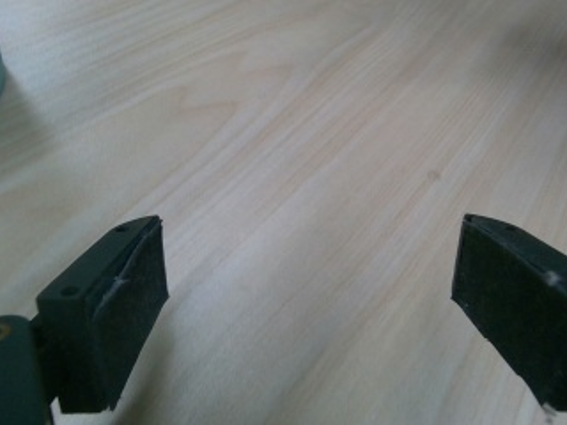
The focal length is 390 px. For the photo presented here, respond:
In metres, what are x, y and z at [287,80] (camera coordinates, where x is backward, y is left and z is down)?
(-0.187, -0.002, -0.064)

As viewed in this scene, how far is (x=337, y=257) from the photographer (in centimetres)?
14.2

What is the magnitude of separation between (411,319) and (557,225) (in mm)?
93

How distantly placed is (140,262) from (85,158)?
0.08m

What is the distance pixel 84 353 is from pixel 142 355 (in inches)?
1.99

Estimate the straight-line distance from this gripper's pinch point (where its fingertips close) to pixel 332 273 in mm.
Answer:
30

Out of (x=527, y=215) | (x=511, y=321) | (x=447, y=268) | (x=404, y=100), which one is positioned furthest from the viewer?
(x=404, y=100)

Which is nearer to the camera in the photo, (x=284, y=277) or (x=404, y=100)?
(x=284, y=277)

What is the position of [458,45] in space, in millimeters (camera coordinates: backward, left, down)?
(-239, -107, -103)

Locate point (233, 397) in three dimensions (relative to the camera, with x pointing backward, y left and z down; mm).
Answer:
(-110, 15, 54)

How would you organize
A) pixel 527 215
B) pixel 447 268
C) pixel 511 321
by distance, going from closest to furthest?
pixel 511 321
pixel 447 268
pixel 527 215

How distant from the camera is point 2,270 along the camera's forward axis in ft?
0.38

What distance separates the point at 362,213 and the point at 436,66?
4.76 inches

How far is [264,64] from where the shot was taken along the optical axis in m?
0.19

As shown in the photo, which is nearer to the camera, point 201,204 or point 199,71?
point 201,204

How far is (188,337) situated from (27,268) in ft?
0.18

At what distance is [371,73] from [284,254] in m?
0.12

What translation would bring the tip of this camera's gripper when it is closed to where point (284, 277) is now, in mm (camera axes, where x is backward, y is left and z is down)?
(-20, 6, 15)

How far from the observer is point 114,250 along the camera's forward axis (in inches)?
3.05

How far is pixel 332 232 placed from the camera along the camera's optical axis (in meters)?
0.15

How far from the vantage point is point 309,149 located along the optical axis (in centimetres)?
16.6

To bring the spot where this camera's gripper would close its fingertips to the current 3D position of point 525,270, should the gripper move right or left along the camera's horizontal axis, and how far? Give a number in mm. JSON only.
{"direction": "right", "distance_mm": 40}

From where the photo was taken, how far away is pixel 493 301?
8.4cm

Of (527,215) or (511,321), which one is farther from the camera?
(527,215)

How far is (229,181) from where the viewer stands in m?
0.15

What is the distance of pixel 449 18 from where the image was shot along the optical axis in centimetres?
25.4

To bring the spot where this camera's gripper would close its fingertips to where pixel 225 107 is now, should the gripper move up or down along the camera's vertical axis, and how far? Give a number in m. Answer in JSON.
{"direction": "up", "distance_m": 0.054}
